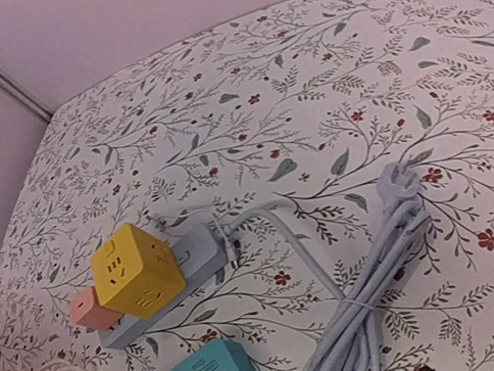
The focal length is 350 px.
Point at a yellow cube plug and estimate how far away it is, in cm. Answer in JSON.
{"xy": [137, 274], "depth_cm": 26.9}
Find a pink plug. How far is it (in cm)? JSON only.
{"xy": [87, 314], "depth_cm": 30.4}
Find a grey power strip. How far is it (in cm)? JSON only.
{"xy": [198, 250], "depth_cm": 32.6}
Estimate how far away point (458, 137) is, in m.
0.281
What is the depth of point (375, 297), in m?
0.230
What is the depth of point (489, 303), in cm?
21.6
